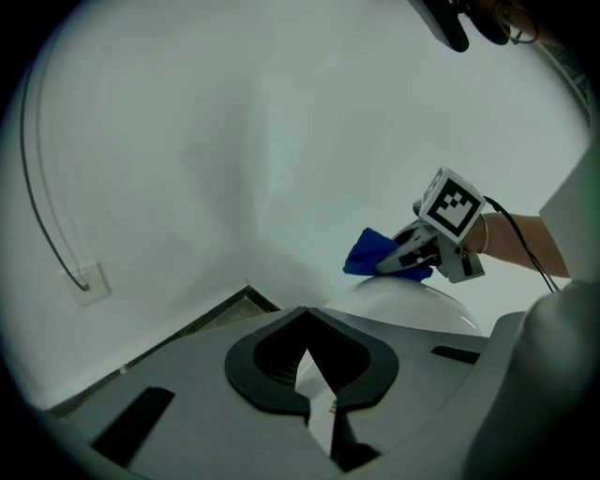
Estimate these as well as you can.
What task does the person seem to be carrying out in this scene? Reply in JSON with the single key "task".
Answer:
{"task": "wiping a rounded white surface"}
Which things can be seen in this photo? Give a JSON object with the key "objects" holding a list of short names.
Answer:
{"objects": ["blue cloth", "hand-held gripper", "black-and-white marker cube", "person's arm", "rounded white object", "black cable", "wall plate", "white walls"]}
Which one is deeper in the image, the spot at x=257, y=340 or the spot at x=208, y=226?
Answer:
the spot at x=208, y=226
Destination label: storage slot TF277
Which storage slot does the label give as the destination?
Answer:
The label gives storage slot TF277 as the destination.
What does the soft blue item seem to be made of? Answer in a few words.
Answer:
Some kind of fabric.
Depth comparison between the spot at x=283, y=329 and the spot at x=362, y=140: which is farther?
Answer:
the spot at x=362, y=140
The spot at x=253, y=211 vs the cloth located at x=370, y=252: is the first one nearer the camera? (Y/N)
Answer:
N
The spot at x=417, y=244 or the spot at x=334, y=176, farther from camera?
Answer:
the spot at x=334, y=176
